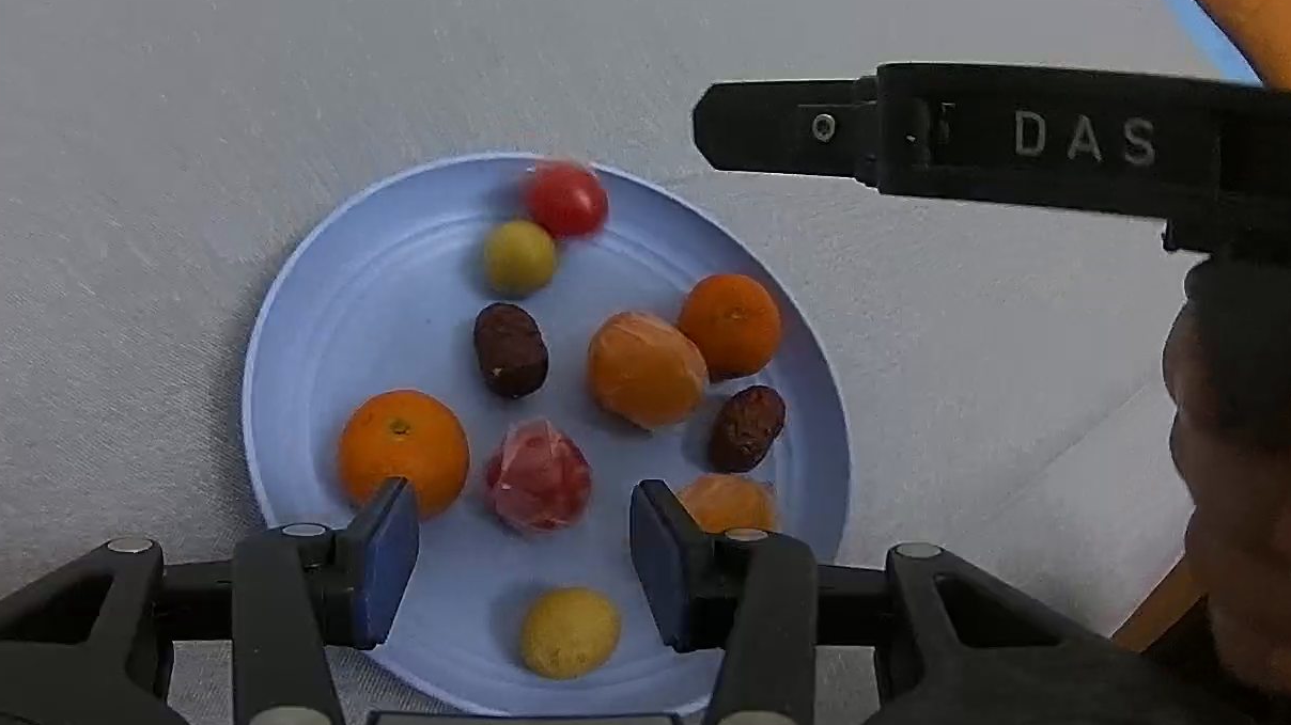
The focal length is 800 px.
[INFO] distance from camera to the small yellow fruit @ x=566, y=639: 204 mm
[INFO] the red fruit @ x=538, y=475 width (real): 31 mm
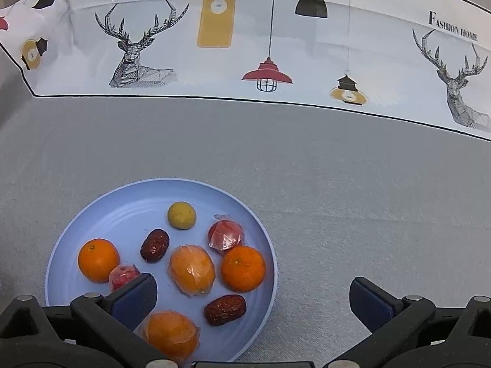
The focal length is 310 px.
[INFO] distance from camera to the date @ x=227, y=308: 226 mm
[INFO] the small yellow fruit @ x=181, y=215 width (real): 28 mm
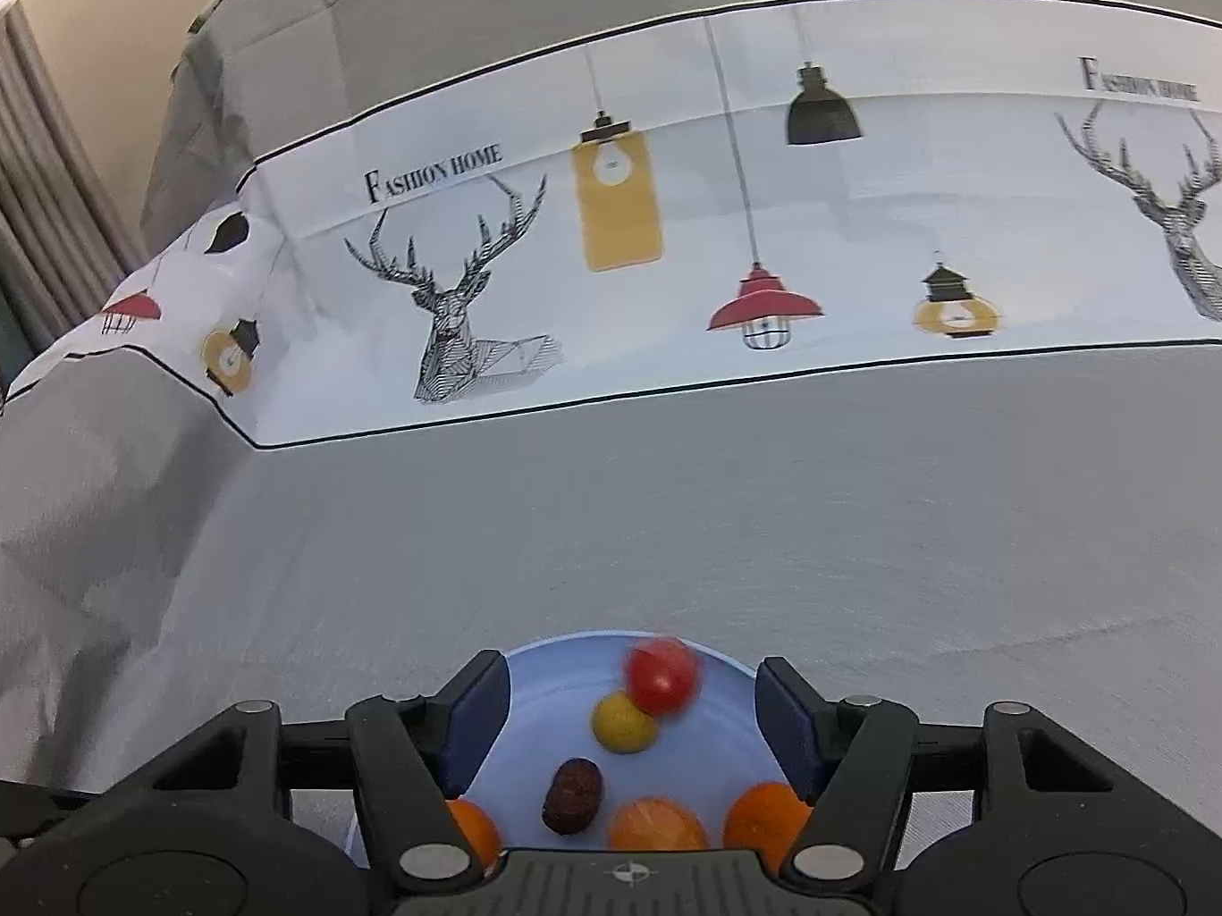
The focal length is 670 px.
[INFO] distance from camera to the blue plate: 258 mm
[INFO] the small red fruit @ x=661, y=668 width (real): 30 mm
